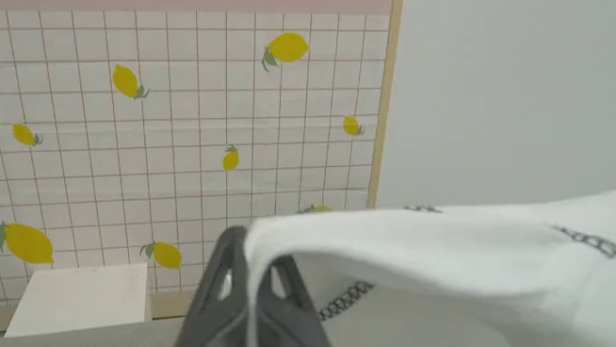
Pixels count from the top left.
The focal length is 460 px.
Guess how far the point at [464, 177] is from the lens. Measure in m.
1.263 m.
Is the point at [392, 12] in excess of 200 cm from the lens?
No.
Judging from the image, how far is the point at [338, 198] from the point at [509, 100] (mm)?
541 mm.
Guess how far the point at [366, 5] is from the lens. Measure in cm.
85.3 cm.
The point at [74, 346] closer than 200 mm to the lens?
No.
